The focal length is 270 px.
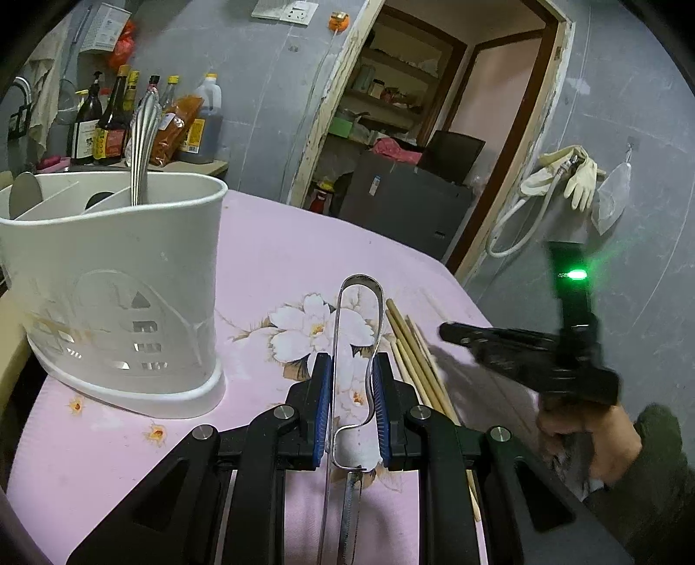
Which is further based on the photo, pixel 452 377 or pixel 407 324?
pixel 407 324

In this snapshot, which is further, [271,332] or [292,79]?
[292,79]

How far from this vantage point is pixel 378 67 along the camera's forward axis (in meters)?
1.47

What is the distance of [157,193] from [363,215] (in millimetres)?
1237

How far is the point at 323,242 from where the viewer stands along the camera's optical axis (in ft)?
1.25

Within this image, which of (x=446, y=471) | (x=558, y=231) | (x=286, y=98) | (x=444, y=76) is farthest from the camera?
(x=444, y=76)

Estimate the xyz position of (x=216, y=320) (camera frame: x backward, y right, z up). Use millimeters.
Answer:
(-203, -111, -23)

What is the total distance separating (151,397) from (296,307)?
0.523ft

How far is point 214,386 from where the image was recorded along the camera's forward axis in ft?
0.46

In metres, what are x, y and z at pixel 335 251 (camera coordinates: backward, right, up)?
(-0.373, -0.019, 0.059)

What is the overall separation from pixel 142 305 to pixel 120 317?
1.4 centimetres

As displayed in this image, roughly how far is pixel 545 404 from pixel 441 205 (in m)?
1.24

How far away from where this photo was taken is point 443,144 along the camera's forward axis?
135.3 centimetres

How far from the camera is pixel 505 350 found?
0.550 feet

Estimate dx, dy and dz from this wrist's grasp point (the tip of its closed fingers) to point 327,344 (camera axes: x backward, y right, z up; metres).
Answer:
(-0.095, -0.018, -0.009)

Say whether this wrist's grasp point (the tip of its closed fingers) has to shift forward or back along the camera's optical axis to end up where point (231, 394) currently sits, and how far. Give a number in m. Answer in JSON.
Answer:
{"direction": "forward", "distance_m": 0.027}

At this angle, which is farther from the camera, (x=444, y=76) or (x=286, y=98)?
(x=444, y=76)

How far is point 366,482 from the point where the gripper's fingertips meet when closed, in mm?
82

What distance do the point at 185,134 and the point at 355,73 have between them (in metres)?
1.61

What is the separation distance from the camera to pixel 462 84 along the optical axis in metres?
1.37

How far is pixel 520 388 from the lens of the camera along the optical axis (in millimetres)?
262

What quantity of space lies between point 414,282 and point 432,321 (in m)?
0.09

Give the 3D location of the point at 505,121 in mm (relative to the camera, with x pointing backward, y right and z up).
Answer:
(-988, 809, 888)

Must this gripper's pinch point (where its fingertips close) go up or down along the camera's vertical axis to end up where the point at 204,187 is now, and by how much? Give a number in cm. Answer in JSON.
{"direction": "up", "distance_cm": 8.4}

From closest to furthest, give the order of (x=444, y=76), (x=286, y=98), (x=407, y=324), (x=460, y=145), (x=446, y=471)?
(x=446, y=471), (x=407, y=324), (x=286, y=98), (x=460, y=145), (x=444, y=76)

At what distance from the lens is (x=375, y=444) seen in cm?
15.9

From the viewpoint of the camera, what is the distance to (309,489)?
0.396 ft
